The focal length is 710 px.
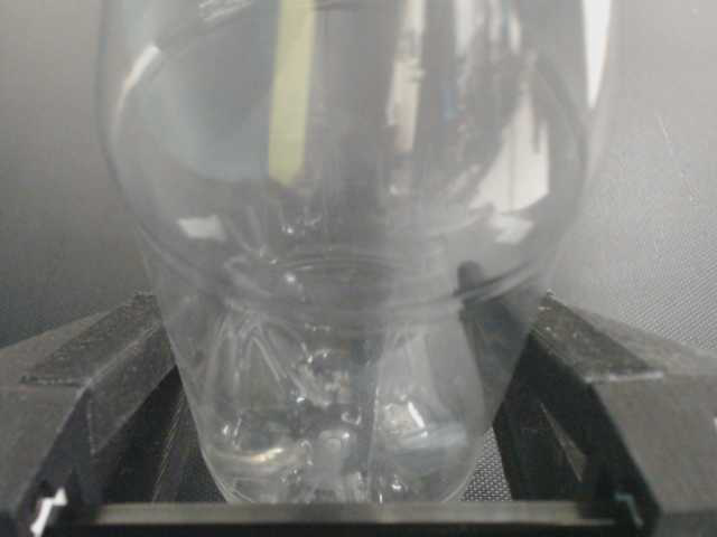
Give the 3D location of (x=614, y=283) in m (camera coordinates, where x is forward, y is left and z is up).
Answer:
(0.189, -0.071, -0.005)

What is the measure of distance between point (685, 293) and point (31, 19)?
21.9 centimetres

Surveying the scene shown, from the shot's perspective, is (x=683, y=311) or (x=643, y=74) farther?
(x=643, y=74)

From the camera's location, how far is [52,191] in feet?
0.645

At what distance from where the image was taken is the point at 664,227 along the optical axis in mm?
197

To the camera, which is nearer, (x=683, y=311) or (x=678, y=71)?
(x=683, y=311)

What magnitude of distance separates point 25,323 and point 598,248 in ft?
0.492

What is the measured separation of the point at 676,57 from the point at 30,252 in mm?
208

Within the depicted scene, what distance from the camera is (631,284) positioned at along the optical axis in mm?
188

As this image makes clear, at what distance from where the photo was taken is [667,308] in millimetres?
183

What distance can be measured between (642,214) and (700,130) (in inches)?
1.56

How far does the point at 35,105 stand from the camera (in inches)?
8.49

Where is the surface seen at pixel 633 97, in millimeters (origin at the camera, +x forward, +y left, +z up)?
(225, -91, 53)

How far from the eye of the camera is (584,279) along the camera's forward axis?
0.190 meters

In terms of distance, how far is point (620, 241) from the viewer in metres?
0.196

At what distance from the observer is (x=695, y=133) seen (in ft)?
0.706
